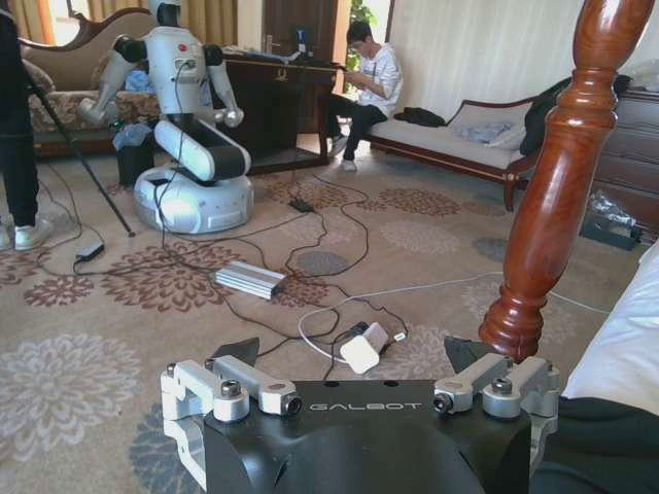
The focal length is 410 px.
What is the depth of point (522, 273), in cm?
66.9
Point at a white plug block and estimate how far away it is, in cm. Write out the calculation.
Pixel: (363, 349)
Opposite edges: (357, 336), (378, 364)
Span in pixels = sqrt((378 - 357)^2 + (364 - 336)^2) = 35 px
Actual span ≈ 10.5 cm
Distance = focal length * actual span / span in pixels = 410 * 10.5 / 35 = 123.0 cm
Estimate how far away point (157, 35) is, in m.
1.857
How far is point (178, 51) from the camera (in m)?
1.900
